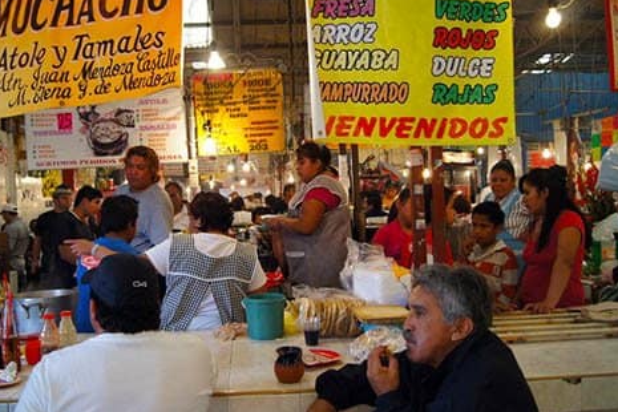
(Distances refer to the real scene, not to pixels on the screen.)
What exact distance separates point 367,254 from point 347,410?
1747 millimetres

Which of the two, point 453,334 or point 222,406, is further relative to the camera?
point 222,406

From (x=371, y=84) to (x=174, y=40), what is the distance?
1.57 metres

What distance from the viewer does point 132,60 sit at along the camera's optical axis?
4.33m

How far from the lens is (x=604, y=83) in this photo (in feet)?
75.5

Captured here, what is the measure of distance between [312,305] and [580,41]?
16758mm

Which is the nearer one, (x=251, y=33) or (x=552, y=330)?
(x=552, y=330)

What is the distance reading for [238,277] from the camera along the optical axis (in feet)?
11.7

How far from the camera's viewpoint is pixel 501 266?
482 cm

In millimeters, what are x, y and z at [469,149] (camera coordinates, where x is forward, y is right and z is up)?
(21861, 5290, 1863)

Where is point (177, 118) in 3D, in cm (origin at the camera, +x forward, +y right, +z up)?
(810, -164, 109)

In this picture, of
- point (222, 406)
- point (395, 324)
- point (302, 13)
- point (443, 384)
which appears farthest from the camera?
point (302, 13)

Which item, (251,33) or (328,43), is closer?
(328,43)

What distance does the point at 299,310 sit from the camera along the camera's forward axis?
3.50m

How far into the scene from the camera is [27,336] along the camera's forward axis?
10.3 ft

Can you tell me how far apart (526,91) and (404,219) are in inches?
898

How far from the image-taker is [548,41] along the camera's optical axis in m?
17.0

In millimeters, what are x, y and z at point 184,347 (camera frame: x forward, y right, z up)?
(2225, -427, -484)

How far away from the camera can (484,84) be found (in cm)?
352

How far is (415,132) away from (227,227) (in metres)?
1.17

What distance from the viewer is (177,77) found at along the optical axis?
4313 millimetres

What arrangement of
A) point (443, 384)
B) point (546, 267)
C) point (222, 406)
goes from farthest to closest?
point (546, 267) > point (222, 406) > point (443, 384)

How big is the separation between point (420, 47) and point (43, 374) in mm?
2411
